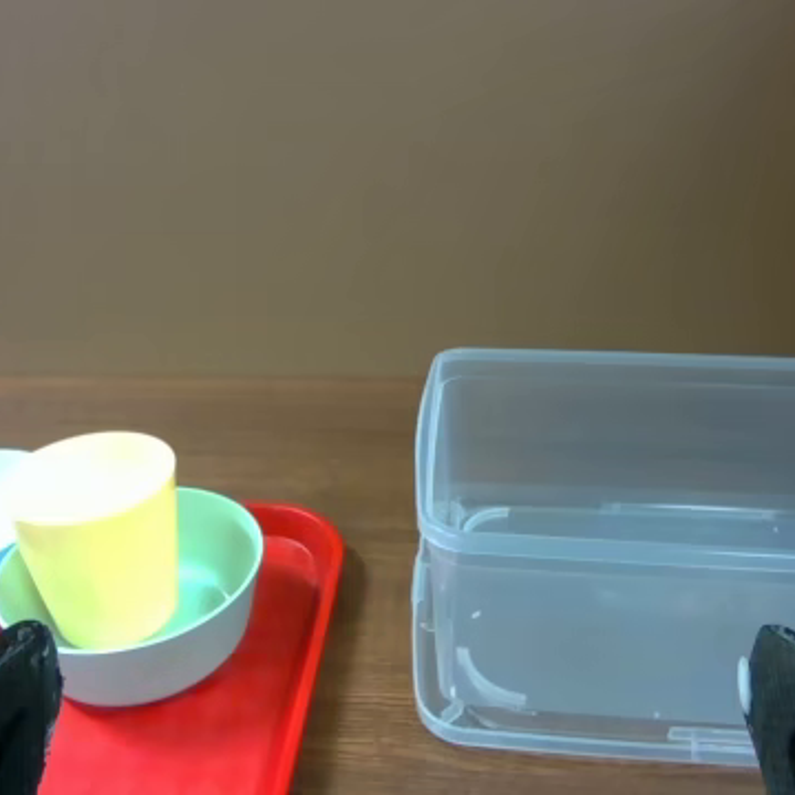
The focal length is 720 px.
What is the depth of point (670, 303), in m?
0.59
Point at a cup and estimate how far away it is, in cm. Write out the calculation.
Location: (87, 489)
Edges: (19, 541), (176, 538)
Span in the image = √((176 − 19)² + (541 − 538)²) = 157 px
Physical span ≈ 6.4 cm
Depth = focal length × physical span ÷ span in the image = 720 × 6.4 ÷ 157 = 29.4 cm
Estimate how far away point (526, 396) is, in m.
0.42
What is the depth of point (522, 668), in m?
0.32
